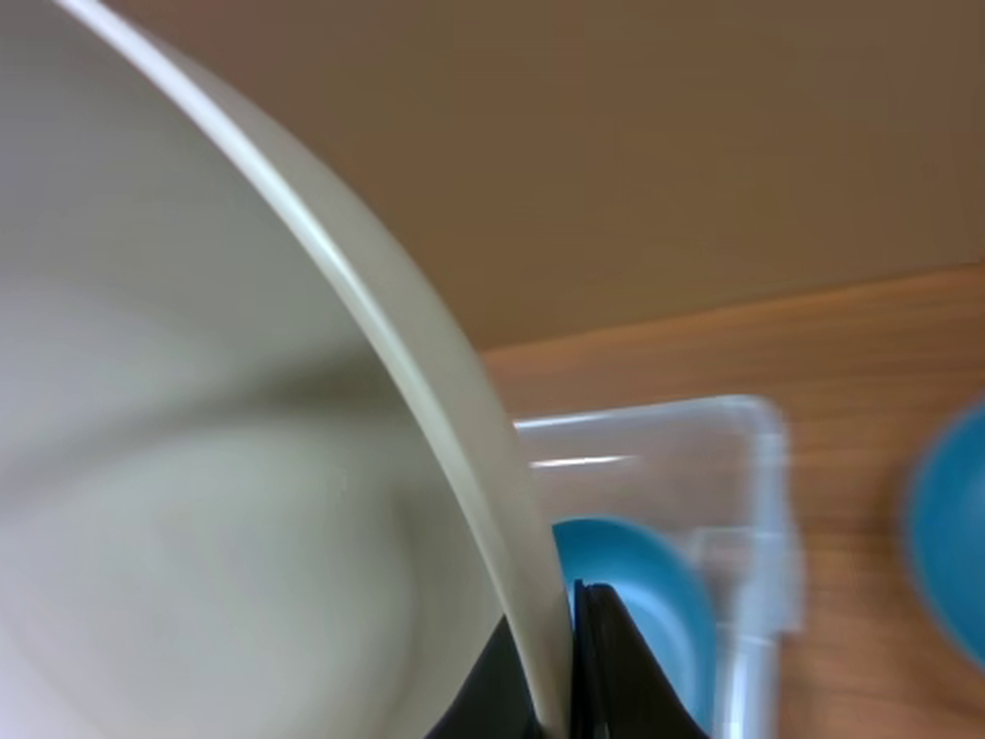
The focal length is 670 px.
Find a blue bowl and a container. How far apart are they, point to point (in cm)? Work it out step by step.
Blue bowl: pixel (614, 553), depth: about 45.0 cm
Container: pixel (674, 464), depth: about 43.0 cm
Difference across the image: about 7.3 cm
Depth difference = 45.0 - 43.0 = 2.0 cm
Distance = sqrt(difference across the image^2 + depth difference^2) = sqrt(7.3^2 + 2.0^2) = 7.6 cm
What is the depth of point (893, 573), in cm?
40.7
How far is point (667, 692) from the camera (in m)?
0.062
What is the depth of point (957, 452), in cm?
41.5
